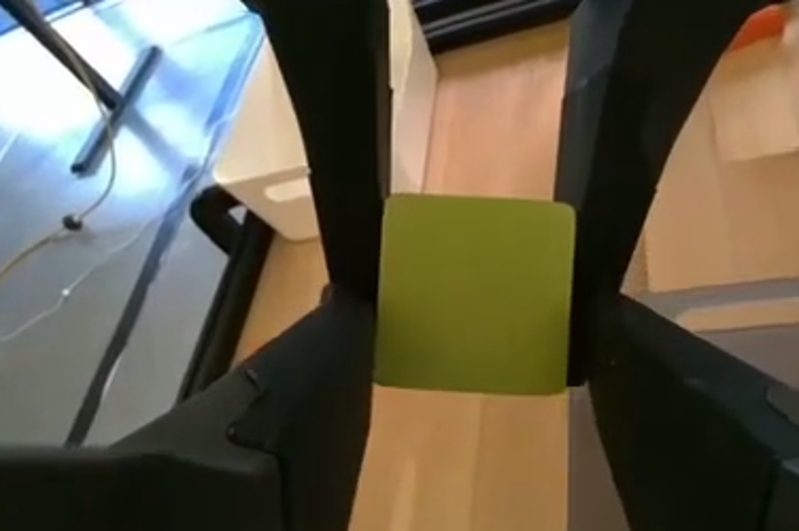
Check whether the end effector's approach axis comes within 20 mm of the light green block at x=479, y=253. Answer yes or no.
yes

